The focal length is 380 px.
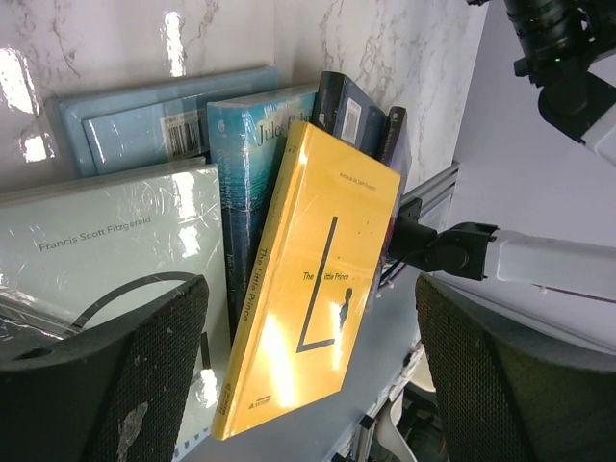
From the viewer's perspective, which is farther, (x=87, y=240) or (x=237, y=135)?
(x=237, y=135)

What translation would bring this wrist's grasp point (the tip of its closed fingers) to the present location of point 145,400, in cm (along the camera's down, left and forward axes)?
(2.4, 4.1, -5.4)

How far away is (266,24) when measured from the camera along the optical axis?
0.874ft

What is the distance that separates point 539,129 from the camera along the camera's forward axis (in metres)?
0.672

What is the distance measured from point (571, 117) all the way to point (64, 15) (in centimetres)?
44.1

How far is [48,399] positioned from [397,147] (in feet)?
1.234

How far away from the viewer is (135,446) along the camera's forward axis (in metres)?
0.090

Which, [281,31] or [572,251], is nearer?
[281,31]

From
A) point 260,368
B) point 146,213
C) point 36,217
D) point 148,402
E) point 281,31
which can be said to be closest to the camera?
point 148,402

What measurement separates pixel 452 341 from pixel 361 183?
0.675 ft

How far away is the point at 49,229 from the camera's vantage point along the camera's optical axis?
16.9 centimetres

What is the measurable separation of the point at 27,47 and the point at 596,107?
0.464 meters

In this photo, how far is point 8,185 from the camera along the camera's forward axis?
176mm

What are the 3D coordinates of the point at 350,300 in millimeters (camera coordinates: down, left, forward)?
(60, -33, 333)

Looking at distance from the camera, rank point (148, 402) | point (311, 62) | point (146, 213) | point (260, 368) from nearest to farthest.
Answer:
point (148, 402) < point (146, 213) < point (260, 368) < point (311, 62)

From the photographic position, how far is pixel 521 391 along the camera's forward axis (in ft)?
0.234

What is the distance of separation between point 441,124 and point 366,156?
0.390m

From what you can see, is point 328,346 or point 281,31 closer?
point 281,31

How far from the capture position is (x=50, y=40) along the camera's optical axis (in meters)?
0.171

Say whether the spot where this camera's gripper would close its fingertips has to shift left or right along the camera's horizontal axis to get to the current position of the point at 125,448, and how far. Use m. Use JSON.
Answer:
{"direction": "left", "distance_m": 0.042}

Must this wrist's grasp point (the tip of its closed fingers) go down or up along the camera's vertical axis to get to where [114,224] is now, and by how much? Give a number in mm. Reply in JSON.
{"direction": "up", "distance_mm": 23}

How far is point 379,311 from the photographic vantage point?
2.205 feet

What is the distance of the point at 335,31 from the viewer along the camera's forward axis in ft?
1.081

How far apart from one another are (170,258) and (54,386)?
0.534ft

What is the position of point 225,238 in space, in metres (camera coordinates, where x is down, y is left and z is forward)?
(0.003, 0.058, 0.247)

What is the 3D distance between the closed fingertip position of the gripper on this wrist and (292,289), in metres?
0.116

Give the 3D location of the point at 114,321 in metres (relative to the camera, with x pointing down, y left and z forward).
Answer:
(0.023, 0.052, 0.098)
